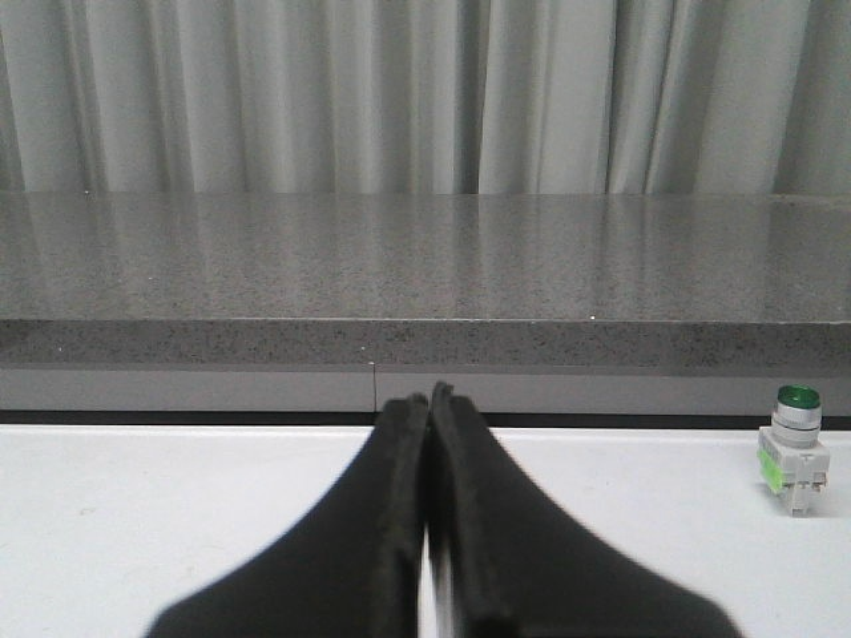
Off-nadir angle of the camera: 70 deg
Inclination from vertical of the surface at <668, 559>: 90 deg
